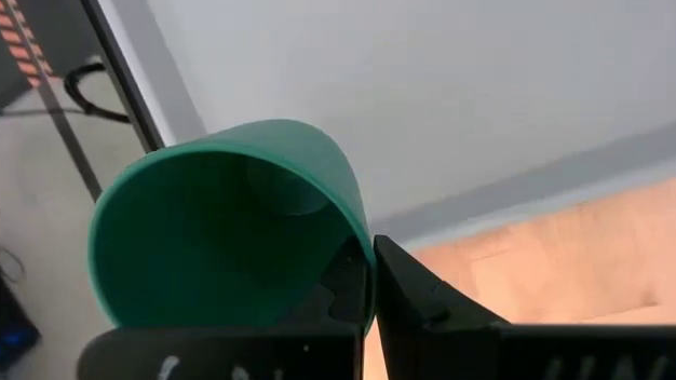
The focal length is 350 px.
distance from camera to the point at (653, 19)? ~15.3 centimeters.
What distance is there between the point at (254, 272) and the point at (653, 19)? ~20.5 centimeters.
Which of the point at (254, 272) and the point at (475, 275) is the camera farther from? The point at (475, 275).
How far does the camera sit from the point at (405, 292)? ~7.0 centimeters.
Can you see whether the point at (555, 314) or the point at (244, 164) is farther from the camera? The point at (555, 314).
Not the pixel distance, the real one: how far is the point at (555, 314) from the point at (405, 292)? ~17.4 centimeters.
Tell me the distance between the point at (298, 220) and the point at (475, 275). ~11.0 centimeters.
